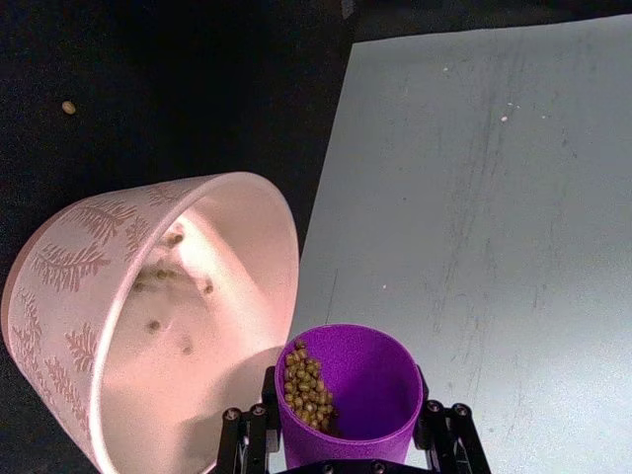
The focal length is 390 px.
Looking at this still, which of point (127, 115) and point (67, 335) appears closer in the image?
point (67, 335)

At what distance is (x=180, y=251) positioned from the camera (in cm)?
22.1

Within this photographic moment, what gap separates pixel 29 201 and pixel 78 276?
0.188 ft

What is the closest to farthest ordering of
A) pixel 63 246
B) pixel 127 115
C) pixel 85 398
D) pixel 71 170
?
pixel 85 398, pixel 63 246, pixel 71 170, pixel 127 115

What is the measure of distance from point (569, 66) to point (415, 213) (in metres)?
0.350

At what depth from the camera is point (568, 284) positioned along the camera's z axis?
0.594 metres

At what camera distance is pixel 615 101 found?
0.613 m

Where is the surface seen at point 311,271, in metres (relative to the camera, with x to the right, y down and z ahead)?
(-0.007, 0.063, 0.732)

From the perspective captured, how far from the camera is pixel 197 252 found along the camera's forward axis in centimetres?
22.5

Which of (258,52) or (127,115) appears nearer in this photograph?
(127,115)

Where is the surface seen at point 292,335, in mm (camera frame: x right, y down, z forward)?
(-42, 182, 724)

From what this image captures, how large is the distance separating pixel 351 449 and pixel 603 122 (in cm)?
71.3

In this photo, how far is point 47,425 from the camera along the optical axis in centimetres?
18.1

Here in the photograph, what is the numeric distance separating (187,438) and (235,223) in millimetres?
105

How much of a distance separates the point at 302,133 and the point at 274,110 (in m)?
0.057

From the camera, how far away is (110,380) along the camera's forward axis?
0.629ft

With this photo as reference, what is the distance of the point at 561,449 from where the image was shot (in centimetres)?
56.4

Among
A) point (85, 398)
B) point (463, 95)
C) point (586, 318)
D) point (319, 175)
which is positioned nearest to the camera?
point (85, 398)

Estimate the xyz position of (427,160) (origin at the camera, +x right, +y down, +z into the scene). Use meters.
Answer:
(0.199, -0.138, 0.694)

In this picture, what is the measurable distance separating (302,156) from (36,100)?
9.71 inches

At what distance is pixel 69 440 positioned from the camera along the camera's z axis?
0.636 ft

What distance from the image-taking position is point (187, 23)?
214 mm

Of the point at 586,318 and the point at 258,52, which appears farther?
the point at 586,318
